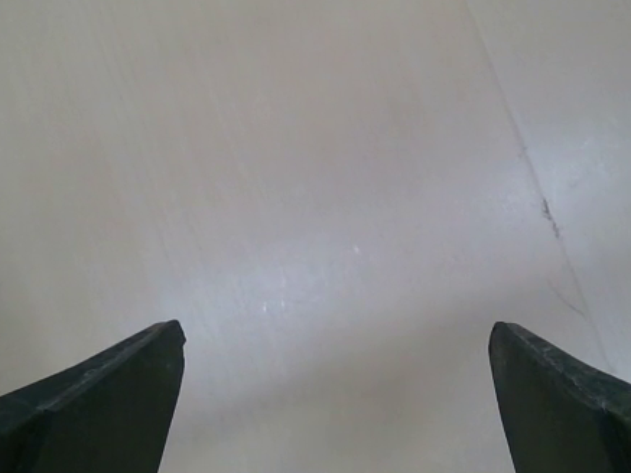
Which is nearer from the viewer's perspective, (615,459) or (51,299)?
(615,459)

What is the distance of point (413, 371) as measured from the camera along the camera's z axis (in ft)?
0.890

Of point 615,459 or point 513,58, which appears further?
point 513,58

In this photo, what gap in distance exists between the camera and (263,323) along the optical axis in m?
0.284

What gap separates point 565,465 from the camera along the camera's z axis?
0.307ft

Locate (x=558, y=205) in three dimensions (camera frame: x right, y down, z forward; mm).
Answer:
(120, -15, 271)

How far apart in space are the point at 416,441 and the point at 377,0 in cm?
22.5

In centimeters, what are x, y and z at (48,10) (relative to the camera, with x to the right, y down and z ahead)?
(-14.3, -12.1, 32.2)

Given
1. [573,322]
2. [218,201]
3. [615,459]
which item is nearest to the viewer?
[615,459]

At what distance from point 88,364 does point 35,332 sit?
212mm

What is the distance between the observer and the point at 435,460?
0.265m

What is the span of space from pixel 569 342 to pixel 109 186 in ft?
0.808

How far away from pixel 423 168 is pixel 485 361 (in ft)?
0.330

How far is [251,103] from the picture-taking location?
299 millimetres

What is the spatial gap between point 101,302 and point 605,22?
293 millimetres

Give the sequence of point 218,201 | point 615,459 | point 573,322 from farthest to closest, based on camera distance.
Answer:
1. point 218,201
2. point 573,322
3. point 615,459

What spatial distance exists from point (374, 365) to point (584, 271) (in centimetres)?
11.2

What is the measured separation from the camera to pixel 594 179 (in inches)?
10.64

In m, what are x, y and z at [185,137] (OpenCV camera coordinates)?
(-0.067, -0.051, 0.302)

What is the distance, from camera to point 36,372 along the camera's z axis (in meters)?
0.297

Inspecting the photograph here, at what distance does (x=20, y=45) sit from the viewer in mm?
321

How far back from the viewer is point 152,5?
1.030ft

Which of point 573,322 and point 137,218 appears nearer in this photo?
point 573,322
